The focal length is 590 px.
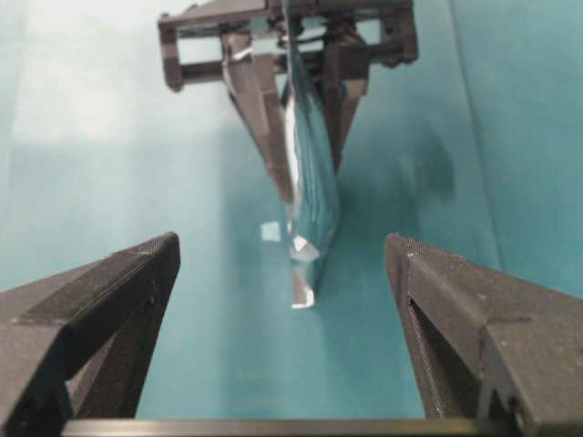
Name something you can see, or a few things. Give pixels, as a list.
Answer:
- bag [310, 208]

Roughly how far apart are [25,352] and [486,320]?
6.8 centimetres

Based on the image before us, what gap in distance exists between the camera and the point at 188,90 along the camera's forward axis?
454 millimetres

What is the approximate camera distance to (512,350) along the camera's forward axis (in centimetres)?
8.2

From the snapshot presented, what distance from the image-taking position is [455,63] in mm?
459

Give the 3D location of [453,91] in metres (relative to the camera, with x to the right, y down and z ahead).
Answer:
(0.126, -0.103, 0.451)

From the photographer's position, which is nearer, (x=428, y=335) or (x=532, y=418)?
(x=532, y=418)

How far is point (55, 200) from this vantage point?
0.424 m

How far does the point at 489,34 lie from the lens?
0.468 meters

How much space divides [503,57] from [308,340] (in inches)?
10.53

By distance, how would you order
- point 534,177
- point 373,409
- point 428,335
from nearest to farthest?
point 428,335 < point 373,409 < point 534,177

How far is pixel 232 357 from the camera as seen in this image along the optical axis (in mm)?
387

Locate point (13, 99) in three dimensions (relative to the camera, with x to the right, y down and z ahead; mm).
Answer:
(-210, -97, 451)

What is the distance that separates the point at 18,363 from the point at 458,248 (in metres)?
0.364

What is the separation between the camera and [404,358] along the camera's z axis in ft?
1.266

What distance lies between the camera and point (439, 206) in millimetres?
421

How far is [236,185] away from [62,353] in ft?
1.118

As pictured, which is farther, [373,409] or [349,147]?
[349,147]
